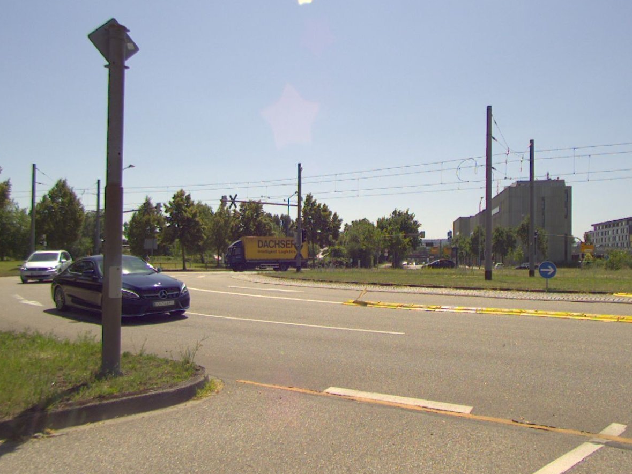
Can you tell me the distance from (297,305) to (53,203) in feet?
171

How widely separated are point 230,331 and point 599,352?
580 cm

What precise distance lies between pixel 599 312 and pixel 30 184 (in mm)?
43071

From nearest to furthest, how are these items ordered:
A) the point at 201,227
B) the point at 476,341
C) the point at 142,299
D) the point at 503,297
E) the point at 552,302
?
the point at 476,341 < the point at 142,299 < the point at 552,302 < the point at 503,297 < the point at 201,227

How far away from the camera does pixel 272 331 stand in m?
9.55

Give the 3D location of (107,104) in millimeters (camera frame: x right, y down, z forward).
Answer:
(-2251, -1373, 5673)

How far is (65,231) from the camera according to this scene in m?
58.7

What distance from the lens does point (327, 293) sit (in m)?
16.4

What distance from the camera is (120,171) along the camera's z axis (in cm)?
574

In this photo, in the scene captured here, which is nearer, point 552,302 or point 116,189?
point 116,189

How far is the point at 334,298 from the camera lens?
592 inches

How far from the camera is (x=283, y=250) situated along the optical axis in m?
58.3

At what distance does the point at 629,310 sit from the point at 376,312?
554 centimetres

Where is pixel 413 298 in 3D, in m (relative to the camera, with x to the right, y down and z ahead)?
(2.74, 1.67, 14.89)

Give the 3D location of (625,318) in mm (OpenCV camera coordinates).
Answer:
(6394, 1625, 10986)

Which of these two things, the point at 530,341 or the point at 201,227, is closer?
the point at 530,341

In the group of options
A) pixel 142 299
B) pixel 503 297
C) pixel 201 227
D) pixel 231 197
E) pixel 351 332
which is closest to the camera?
pixel 351 332

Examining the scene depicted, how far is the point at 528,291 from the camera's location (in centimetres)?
1684

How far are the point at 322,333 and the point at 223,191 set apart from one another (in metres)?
38.8

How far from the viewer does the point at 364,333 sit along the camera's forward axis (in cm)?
910

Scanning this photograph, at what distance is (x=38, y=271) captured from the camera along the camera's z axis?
27.1 meters

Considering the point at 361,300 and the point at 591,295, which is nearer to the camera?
the point at 361,300

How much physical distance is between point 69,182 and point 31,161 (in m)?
16.8
